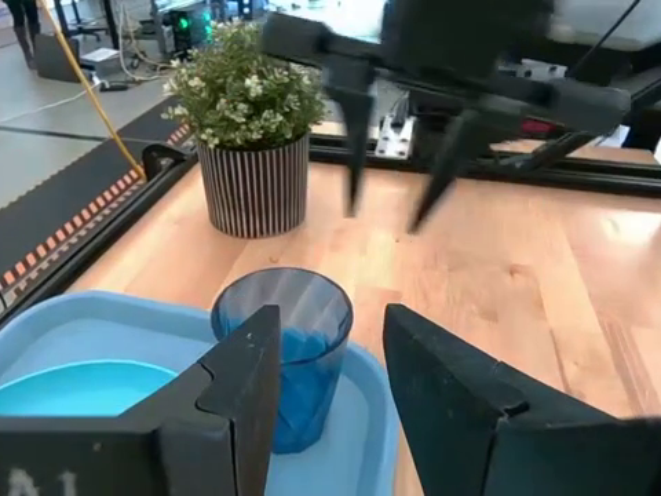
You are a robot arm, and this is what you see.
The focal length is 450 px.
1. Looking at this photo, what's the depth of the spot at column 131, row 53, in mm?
4415
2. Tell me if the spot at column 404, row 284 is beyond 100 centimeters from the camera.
No.
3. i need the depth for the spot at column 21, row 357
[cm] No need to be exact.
38
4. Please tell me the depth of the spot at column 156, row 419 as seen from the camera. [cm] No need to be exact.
5
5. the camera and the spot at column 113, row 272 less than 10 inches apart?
No.
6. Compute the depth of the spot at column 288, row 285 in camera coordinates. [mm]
309
